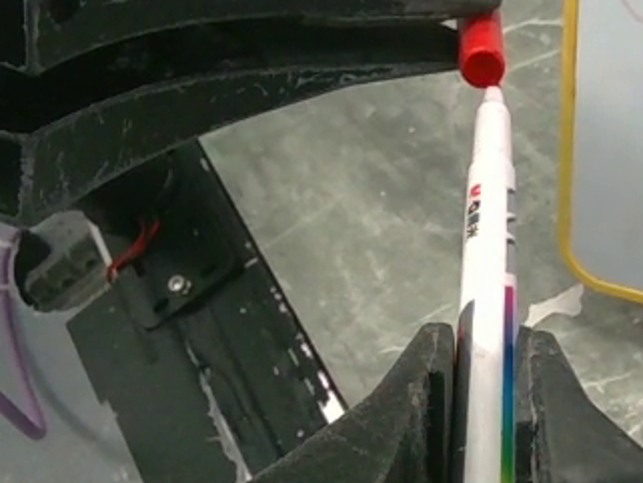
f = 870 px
> So how far away from us is the point at [439, 153] in this picture?
approximately 520 millimeters
> Depth of the red marker cap near [479, 49] from the viewer?
approximately 201 millimeters
> Please tell me the depth of the white marker near [483, 357] as seen from the camera.
approximately 135 millimeters
> depth of the point at [181, 63]
approximately 189 millimeters
> So how far away from us is the point at [299, 477] in this picture?
approximately 87 millimeters
> between the point at [77, 271] and the point at [317, 341] which is further from camera
the point at [77, 271]
> what is distance of the point at [177, 415] to the camera
approximately 524 millimeters
> how far between the red marker cap near [479, 49] and the white marker near [483, 357]
approximately 92 millimeters
